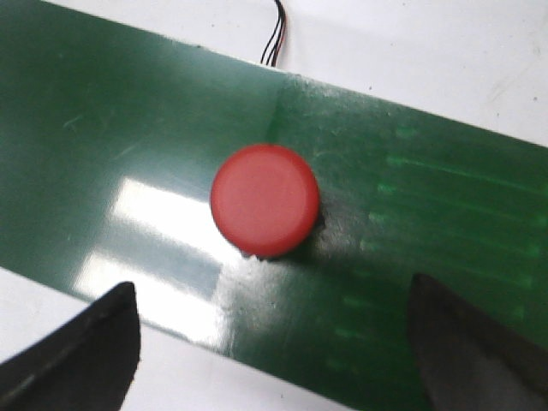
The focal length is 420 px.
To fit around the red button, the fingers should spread 0.039 m.
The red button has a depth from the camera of 0.145 m.
